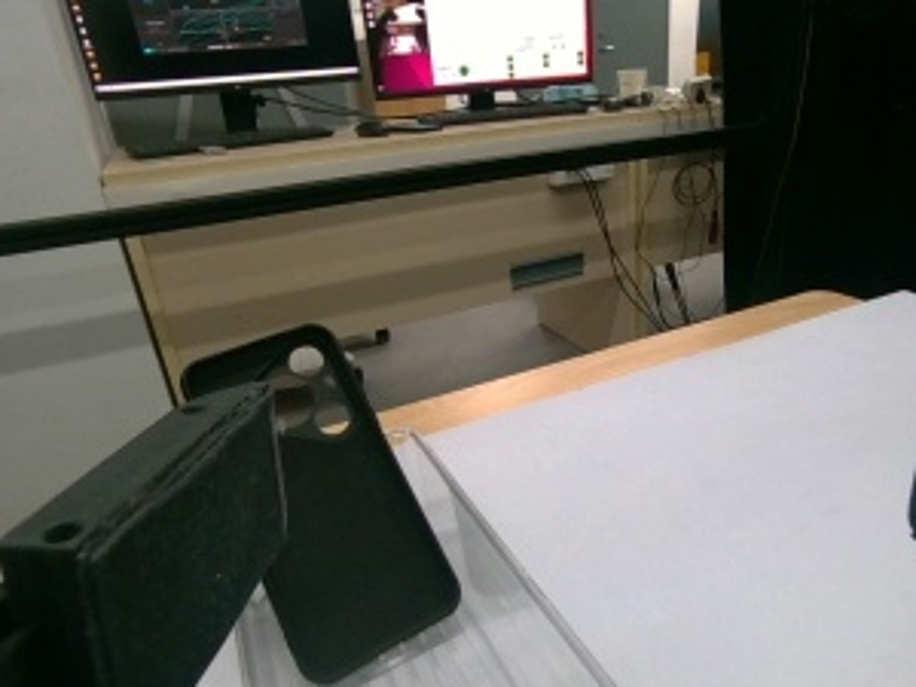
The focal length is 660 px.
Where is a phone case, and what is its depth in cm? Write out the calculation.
Location: (340, 505)
Edge pixels: (248, 344), (389, 649)
Apparent span = sqrt((389 - 248)**2 + (649 - 344)**2) = 336 px
Actual span ~ 16.4 cm
Distance from the camera = focal length * actual span / apparent span = 660 * 16.4 / 336 = 32.2 cm
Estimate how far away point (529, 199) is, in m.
1.594
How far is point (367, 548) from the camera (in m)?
0.316
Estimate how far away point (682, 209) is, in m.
1.794
